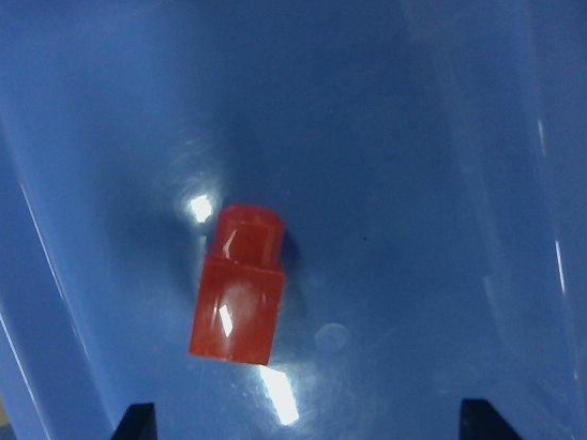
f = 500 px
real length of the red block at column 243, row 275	0.062 m.
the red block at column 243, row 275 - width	0.030 m.
